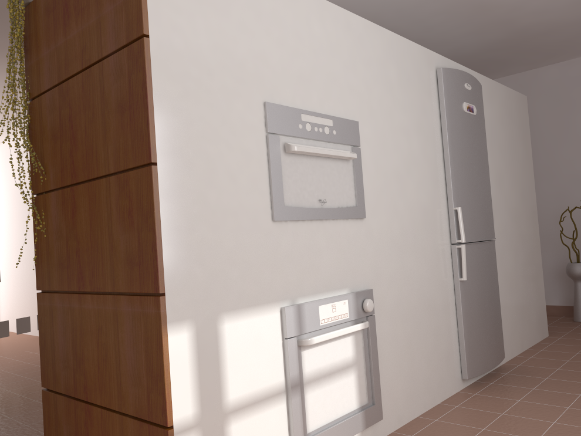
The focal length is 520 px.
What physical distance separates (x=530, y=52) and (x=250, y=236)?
4051 mm

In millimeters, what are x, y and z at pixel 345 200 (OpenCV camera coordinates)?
(246, -76, 2310)

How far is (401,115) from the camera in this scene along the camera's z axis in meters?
2.76

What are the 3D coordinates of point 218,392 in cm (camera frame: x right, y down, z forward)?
(-24, 57, 171)

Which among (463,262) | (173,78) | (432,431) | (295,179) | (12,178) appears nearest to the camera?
(173,78)

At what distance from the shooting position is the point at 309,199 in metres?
2.12

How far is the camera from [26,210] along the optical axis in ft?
21.3

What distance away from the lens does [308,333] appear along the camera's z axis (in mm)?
2051

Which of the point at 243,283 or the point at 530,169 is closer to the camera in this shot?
the point at 243,283

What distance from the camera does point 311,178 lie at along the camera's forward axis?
2146mm

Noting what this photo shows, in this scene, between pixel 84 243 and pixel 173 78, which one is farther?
pixel 84 243

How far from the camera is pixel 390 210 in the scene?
260cm

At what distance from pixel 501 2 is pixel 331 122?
7.18 feet

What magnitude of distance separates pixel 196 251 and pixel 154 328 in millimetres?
272

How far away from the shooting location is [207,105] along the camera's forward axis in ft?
5.82

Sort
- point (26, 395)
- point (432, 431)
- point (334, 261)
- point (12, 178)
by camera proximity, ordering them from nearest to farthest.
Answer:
point (334, 261)
point (432, 431)
point (26, 395)
point (12, 178)

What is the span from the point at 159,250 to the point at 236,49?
80 centimetres

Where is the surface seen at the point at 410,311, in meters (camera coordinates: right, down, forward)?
(0.61, 0.48, 2.66)

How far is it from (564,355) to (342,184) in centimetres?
241

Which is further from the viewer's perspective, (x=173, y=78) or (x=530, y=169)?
(x=530, y=169)

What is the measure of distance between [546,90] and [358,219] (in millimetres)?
3851

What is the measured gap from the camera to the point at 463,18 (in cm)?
389

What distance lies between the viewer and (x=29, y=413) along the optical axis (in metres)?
3.16
